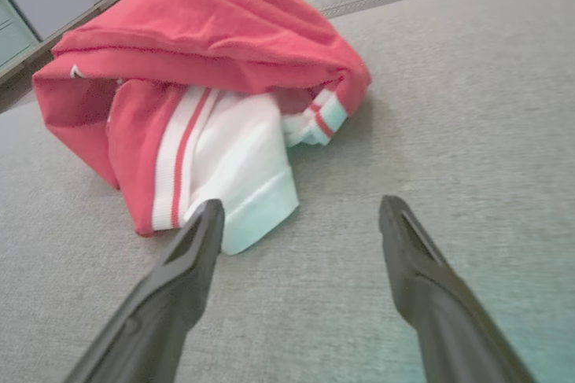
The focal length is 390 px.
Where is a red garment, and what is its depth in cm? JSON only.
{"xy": [210, 28], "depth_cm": 17.7}
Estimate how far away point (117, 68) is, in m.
0.187
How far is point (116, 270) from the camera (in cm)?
18.8
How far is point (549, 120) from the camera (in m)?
0.165
